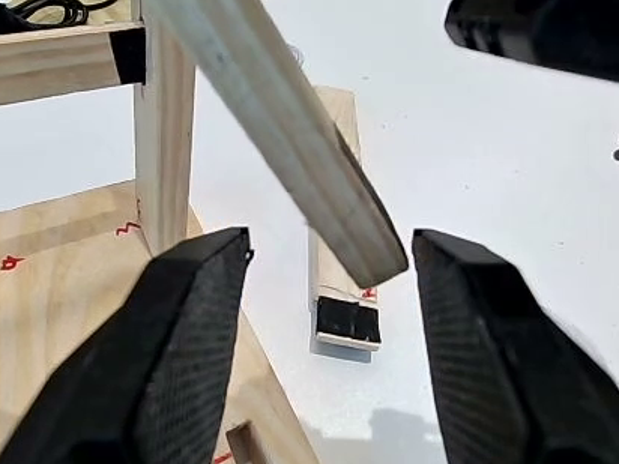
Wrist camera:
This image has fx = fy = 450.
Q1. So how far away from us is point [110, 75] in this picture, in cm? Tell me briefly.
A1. The z-distance from the camera to point [110, 75] is 19.9 centimeters.

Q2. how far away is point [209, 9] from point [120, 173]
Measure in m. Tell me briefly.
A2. The straight-line distance between point [120, 173] and point [209, 9] is 0.281 meters.

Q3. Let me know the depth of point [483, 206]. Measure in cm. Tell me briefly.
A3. From the viewpoint of this photo, point [483, 206] is 34.2 centimeters away.

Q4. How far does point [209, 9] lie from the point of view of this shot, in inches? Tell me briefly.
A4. The distance between the lens and point [209, 9] is 2.9 inches.

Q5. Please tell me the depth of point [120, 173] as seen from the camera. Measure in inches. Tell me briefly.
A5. Point [120, 173] appears at a camera distance of 12.9 inches.

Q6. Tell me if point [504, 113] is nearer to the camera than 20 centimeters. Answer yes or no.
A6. no

